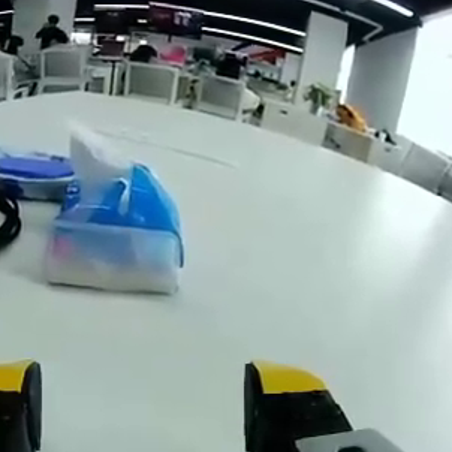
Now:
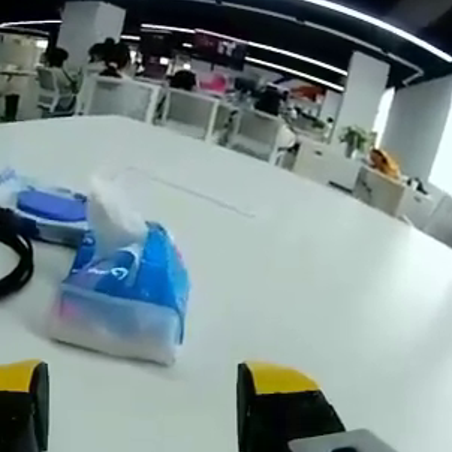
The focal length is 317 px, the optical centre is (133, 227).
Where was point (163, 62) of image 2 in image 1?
[120, 39]
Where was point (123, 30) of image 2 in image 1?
[76, 13]
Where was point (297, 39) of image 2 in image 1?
[252, 5]
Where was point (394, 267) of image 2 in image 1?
[373, 203]
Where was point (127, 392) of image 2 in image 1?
[135, 323]
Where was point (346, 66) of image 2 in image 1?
[304, 27]
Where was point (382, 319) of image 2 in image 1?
[370, 246]
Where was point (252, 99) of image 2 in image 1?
[211, 68]
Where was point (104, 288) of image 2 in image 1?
[97, 219]
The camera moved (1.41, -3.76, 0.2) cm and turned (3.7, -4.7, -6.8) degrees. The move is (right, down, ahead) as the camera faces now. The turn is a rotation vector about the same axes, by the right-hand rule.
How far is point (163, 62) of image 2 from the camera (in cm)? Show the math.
Same point in image 1: (120, 39)
Lens distortion: too large to triangulate
Depth by eye ~ 392.7 cm
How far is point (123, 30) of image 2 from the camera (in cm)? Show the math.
Same point in image 1: (76, 13)
Lens distortion: too large to triangulate
Depth by eye ~ 491.7 cm
